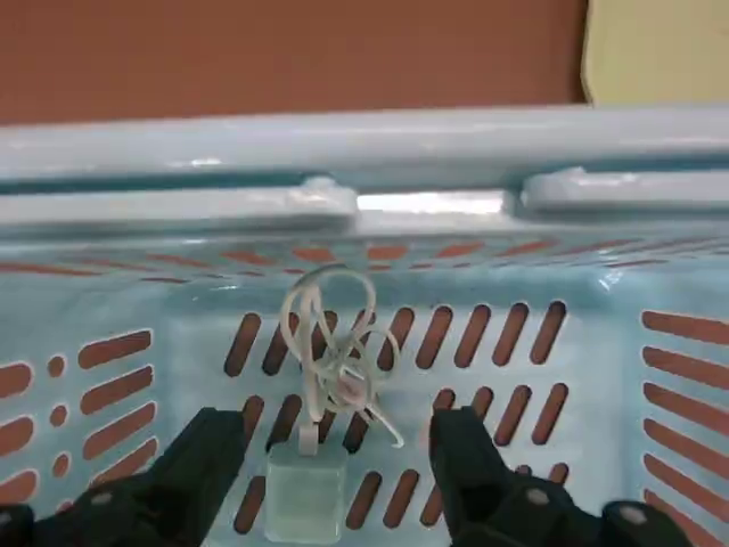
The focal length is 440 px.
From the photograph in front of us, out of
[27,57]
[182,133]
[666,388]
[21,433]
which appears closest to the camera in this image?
[182,133]

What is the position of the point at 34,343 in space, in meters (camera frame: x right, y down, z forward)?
(-0.118, 0.023, 0.155)

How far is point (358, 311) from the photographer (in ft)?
0.82

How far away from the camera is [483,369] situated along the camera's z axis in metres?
0.25

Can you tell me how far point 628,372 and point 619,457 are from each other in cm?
5.1

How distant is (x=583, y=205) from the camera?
0.08 metres

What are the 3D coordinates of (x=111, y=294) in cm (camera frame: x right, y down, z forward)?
(-11.1, 0.7, 18.8)

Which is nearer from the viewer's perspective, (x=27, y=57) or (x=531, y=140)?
(x=531, y=140)

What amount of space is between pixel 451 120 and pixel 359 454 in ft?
0.73

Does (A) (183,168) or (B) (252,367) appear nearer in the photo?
(A) (183,168)

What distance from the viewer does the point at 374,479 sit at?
255mm

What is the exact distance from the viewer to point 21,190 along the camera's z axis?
0.07m

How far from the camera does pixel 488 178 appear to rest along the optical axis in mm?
80

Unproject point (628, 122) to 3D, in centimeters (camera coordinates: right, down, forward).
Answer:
(4.3, -2.6, 7.2)

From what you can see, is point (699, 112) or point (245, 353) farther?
point (245, 353)

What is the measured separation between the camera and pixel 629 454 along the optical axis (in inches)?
9.67

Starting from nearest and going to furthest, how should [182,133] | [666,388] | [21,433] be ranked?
[182,133]
[21,433]
[666,388]

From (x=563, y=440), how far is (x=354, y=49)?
0.25 meters

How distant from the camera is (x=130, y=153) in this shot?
72 mm

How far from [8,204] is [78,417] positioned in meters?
0.13

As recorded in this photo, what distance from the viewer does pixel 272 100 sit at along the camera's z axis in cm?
24.4

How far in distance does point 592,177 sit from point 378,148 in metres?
0.04

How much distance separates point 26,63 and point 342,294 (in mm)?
217
